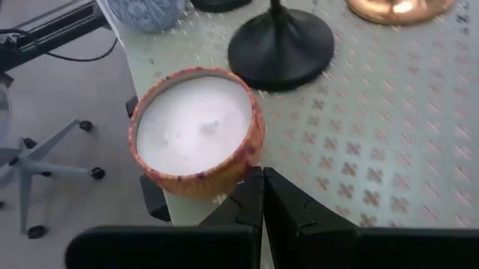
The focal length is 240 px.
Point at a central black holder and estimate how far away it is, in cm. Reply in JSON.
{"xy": [281, 44], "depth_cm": 14.2}
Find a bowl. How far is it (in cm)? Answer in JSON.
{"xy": [197, 130], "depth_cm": 11.8}
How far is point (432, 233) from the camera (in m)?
0.035
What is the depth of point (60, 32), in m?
0.492
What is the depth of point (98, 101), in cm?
159.1
